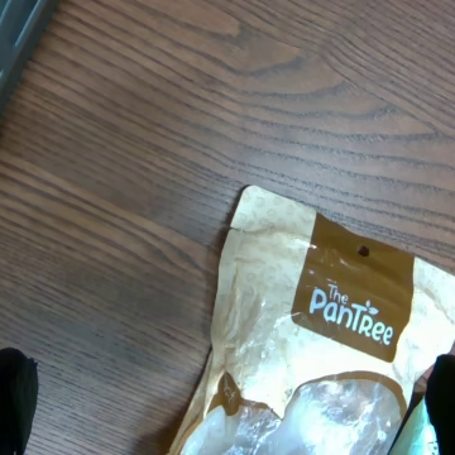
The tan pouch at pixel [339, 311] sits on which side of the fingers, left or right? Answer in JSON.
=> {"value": "right"}
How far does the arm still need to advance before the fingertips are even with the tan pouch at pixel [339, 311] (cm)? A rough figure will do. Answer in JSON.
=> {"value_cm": 10}
